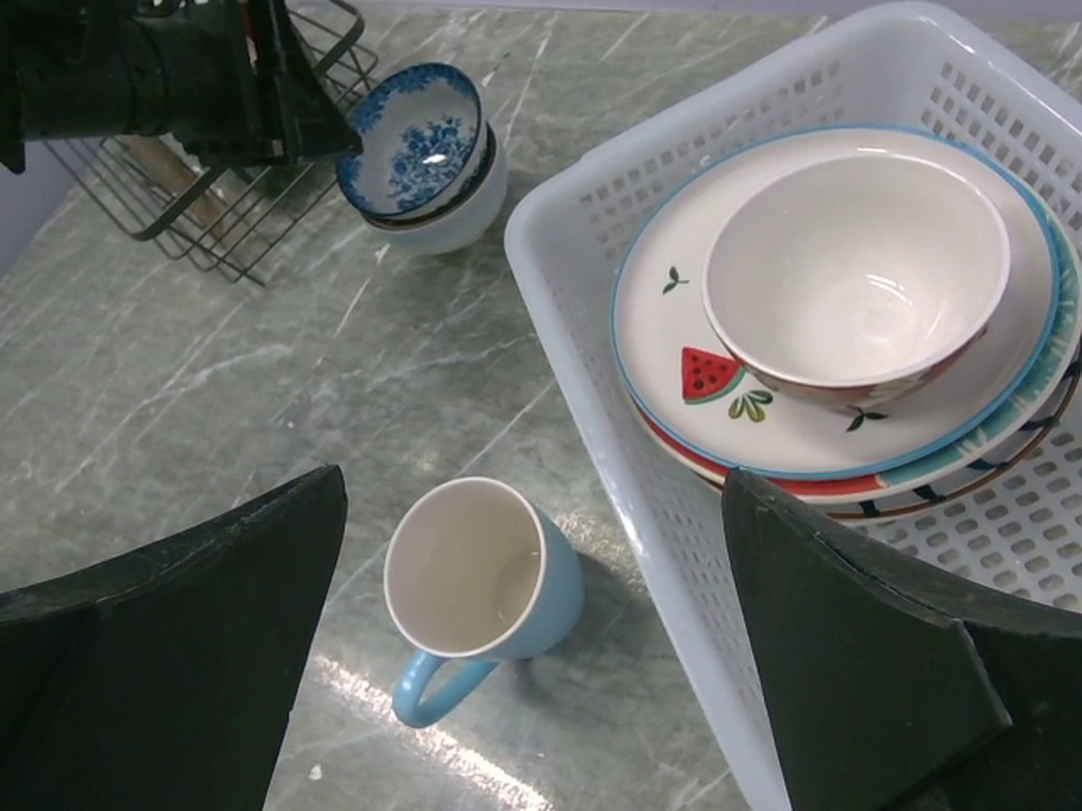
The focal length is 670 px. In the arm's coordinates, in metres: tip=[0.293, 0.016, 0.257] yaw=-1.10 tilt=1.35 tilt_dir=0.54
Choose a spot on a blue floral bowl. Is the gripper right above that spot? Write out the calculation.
Blue floral bowl: pixel (418, 125)
Going straight down, the gripper lands at: (656, 596)
Gap right in the image ≈ -0.166 m
Gap up in the image ≈ 0.365 m
Image right, in the arm's axes = (cos(yaw), sin(yaw)) = (cos(-1.10), sin(-1.10)) = (0.454, -0.891)
Image up, in the arm's axes = (-sin(yaw), cos(yaw)) = (0.891, 0.454)
Move = gap right × image right + gap up × image up = -0.166 × (0.454, -0.891) + 0.365 × (0.891, 0.454) = (0.250, 0.314) m
Target = tip + move = (0.293, 0.016) + (0.250, 0.314) = (0.543, 0.330) m
Length of the move = √(0.250² + 0.314²) = 0.401 m
Lined up (within 0.02 m)? 0.401 ≥ 0.02, so no
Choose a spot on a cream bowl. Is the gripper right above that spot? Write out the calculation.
Cream bowl: pixel (854, 277)
Going straight down, the gripper lands at: (656, 596)
Gap right in the image ≈ 0.098 m
Gap up in the image ≈ 0.132 m
Image right, in the arm's axes = (cos(yaw), sin(yaw)) = (cos(-1.10), sin(-1.10)) = (0.454, -0.891)
Image up, in the arm's axes = (-sin(yaw), cos(yaw)) = (0.891, 0.454)
Move = gap right × image right + gap up × image up = 0.098 × (0.454, -0.891) + 0.132 × (0.891, 0.454) = (0.162, -0.027) m
Target = tip + move = (0.293, 0.016) + (0.162, -0.027) = (0.455, -0.011) m
Length of the move = √(0.162² + (-0.027)²) = 0.164 m
Lined up (within 0.02 m)? 0.164 ≥ 0.02, so no
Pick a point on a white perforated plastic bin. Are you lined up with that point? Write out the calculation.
White perforated plastic bin: pixel (907, 63)
Going straight down, the gripper lands at: (656, 596)
Gap right in the image ≈ 0.154 m
Gap up in the image ≈ 0.278 m
Image right, in the arm's axes = (cos(yaw), sin(yaw)) = (cos(-1.10), sin(-1.10)) = (0.454, -0.891)
Image up, in the arm's axes = (-sin(yaw), cos(yaw)) = (0.891, 0.454)
Move = gap right × image right + gap up × image up = 0.154 × (0.454, -0.891) + 0.278 × (0.891, 0.454) = (0.318, -0.011) m
Target = tip + move = (0.293, 0.016) + (0.318, -0.011) = (0.611, 0.005) m
Length of the move = √(0.318² + (-0.011)²) = 0.318 m
Lined up (within 0.02 m)? 0.318 ≥ 0.02, so no
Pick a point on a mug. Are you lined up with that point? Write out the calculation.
Mug: pixel (482, 575)
Going straight down, the gripper lands at: (656, 596)
Gap right in the image ≈ -0.114 m
Gap up in the image ≈ 0.031 m
Image right, in the arm's axes = (cos(yaw), sin(yaw)) = (cos(-1.10), sin(-1.10)) = (0.454, -0.891)
Image up, in the arm's axes = (-sin(yaw), cos(yaw)) = (0.891, 0.454)
Move = gap right × image right + gap up × image up = -0.114 × (0.454, -0.891) + 0.031 × (0.891, 0.454) = (-0.024, 0.116) m
Target = tip + move = (0.293, 0.016) + (-0.024, 0.116) = (0.269, 0.132) m
Length of the move = √((-0.024)² + 0.116²) = 0.118 m
Lined up (within 0.02 m)? 0.118 ≥ 0.02, so no
